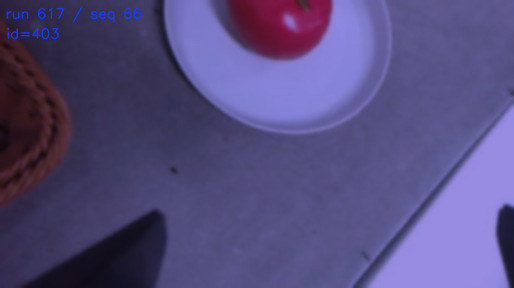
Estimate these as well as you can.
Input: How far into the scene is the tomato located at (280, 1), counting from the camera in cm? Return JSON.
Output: {"answer_cm": 35.8}
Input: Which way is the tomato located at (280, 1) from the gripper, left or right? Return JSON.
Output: {"answer": "left"}
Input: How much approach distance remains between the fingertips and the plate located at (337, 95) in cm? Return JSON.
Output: {"answer_cm": 28.8}
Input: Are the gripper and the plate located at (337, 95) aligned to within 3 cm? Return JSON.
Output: {"answer": false}
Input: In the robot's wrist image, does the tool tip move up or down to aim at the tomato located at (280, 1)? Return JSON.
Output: {"answer": "up"}
